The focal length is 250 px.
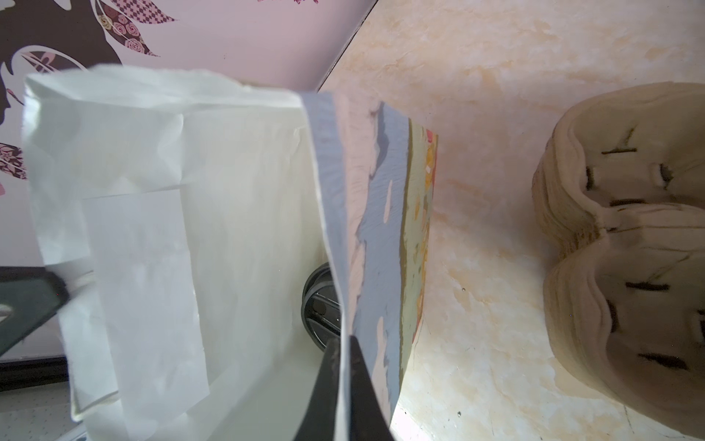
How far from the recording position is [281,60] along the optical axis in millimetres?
531

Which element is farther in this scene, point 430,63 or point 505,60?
point 430,63

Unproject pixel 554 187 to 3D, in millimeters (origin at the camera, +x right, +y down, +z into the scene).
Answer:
(176, -19, 206)

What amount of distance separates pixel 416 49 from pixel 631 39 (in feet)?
0.943

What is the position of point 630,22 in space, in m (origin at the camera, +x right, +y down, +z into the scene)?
(0.377, -0.231, 0.323)

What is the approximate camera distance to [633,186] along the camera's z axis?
0.668ft

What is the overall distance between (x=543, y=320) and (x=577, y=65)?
0.318 m

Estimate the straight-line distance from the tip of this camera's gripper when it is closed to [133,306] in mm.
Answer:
112

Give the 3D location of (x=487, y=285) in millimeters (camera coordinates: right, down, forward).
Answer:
(175, 83, 299)

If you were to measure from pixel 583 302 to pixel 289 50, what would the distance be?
0.601 meters

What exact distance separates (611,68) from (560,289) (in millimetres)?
313

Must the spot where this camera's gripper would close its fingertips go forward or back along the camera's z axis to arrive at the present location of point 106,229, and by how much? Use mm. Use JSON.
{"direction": "forward", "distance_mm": 18}

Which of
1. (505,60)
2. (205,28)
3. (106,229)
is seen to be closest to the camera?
(106,229)

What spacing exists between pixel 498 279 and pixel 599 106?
0.601 feet

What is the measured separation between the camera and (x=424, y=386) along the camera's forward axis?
0.294 metres

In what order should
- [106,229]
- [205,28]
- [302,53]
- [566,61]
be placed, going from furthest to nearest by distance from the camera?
[302,53], [205,28], [566,61], [106,229]

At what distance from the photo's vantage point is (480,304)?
0.296 metres

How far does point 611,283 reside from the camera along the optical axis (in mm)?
190

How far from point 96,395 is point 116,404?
11 millimetres

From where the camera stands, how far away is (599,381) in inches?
6.47

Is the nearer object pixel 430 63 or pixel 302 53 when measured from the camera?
pixel 430 63

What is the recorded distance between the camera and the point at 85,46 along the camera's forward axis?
33.4 centimetres

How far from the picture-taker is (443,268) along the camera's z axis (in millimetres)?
326

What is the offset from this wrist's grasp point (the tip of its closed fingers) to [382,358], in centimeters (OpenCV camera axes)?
(2.1, 2.5, 4.2)

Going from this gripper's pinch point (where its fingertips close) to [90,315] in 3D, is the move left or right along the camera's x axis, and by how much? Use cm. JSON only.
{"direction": "left", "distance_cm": 11.8}

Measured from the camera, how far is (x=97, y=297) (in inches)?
4.55

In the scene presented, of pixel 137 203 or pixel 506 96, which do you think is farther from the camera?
pixel 506 96
